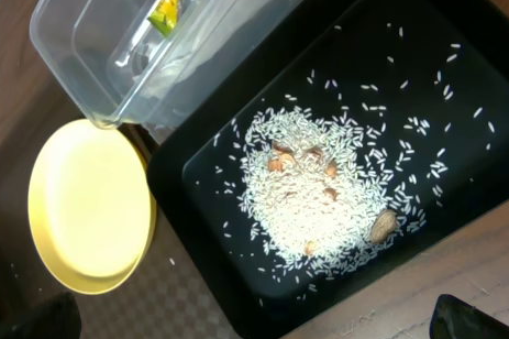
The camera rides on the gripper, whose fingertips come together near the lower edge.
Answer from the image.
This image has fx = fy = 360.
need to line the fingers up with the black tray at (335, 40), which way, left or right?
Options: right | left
right
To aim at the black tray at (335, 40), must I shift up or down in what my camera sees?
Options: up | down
up
